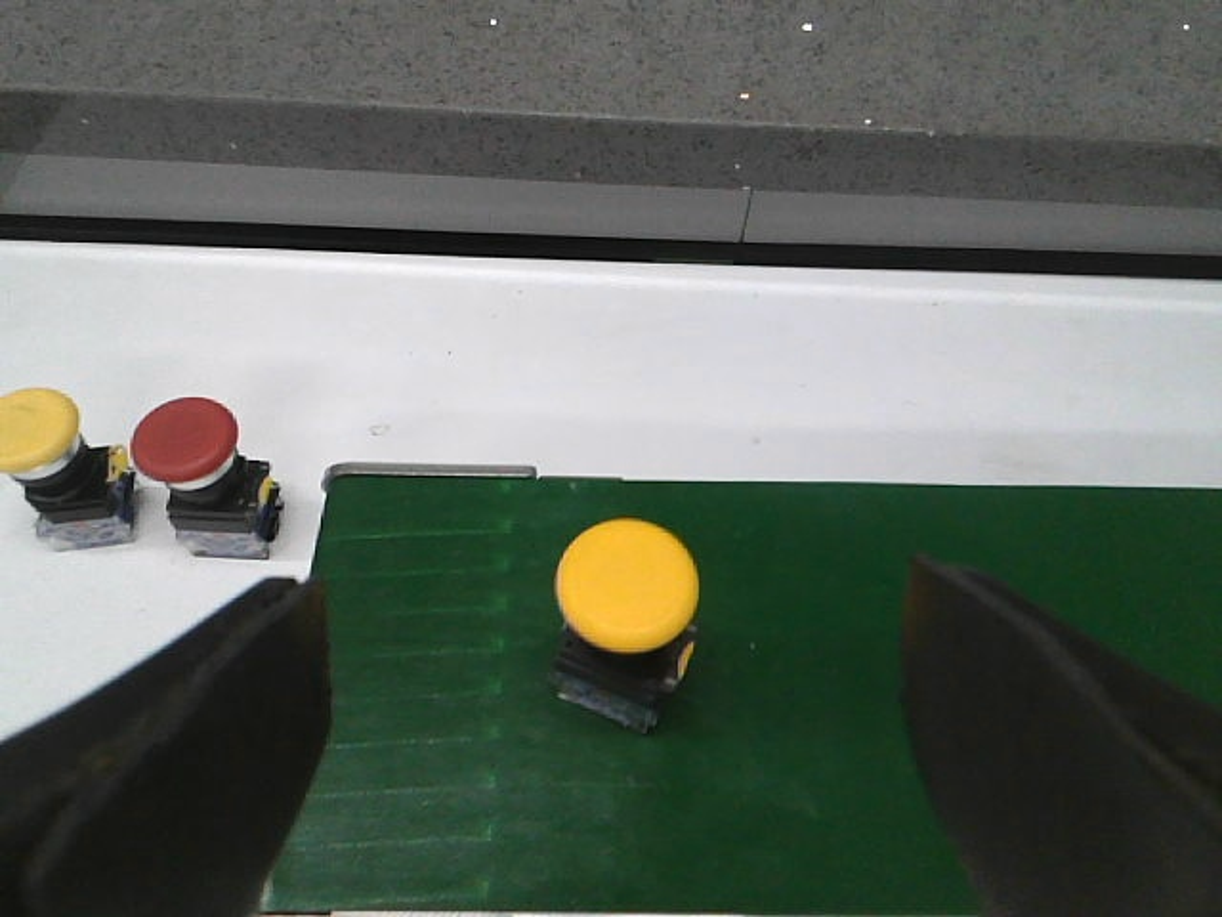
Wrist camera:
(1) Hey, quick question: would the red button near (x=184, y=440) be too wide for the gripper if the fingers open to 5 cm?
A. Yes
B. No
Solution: B.
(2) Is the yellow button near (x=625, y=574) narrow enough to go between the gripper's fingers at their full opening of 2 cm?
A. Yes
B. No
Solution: B.
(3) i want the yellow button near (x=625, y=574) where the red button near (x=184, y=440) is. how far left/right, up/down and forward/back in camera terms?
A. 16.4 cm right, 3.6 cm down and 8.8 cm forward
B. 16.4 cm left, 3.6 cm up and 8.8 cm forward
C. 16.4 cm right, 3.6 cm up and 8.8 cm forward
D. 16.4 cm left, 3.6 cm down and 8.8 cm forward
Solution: B.
